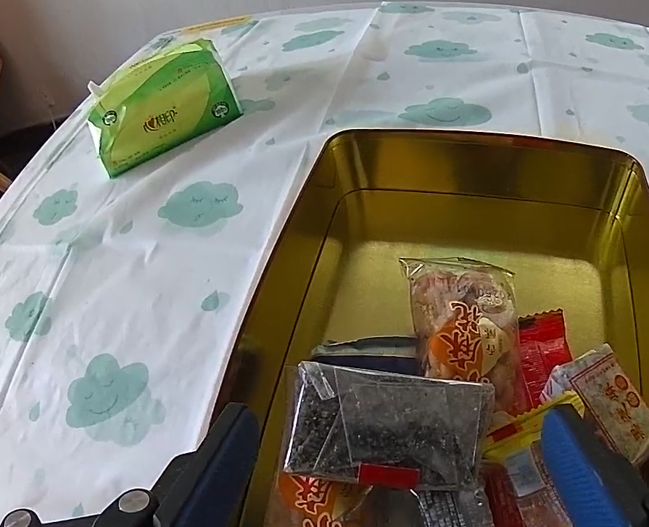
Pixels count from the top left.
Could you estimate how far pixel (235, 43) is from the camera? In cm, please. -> 51.3 centimetres.
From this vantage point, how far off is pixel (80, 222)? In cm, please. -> 35.0 centimetres.
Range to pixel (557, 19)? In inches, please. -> 16.5 inches.
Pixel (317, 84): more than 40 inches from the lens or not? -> Nope.
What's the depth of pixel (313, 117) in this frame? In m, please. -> 0.353 metres.
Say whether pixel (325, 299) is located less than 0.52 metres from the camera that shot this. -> Yep.
